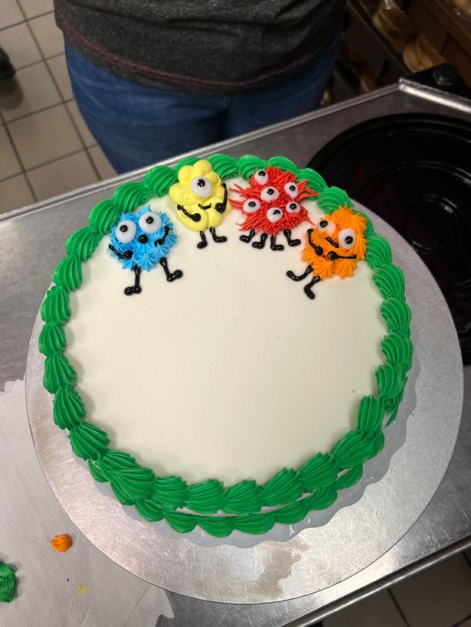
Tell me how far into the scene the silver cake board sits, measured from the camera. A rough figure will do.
~434 mm.
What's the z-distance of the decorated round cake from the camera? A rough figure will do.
~426 mm.
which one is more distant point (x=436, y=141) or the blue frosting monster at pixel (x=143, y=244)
Point (x=436, y=141).
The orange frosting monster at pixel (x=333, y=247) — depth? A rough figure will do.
~440 mm.
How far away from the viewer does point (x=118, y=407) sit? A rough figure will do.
~413 mm.
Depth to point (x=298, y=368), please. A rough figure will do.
~422 mm.
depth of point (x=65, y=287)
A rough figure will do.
~434 mm.
